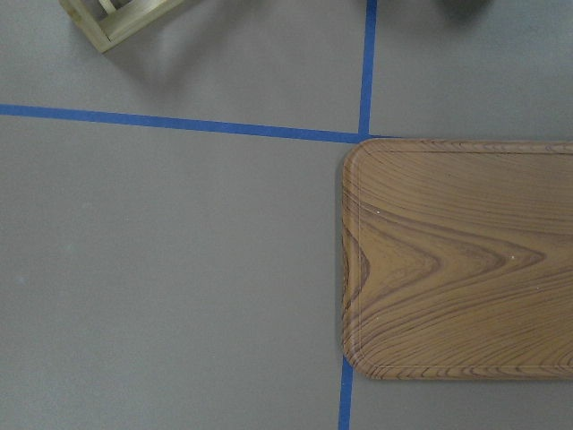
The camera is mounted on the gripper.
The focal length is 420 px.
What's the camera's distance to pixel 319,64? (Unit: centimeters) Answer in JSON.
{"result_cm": 40.0}
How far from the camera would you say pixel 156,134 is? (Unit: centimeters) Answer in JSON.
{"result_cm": 39.2}
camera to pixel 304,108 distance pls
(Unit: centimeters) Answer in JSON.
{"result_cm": 39.6}
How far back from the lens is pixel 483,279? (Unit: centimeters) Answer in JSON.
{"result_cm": 37.1}
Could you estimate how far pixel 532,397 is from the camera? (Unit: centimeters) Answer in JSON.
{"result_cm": 37.8}
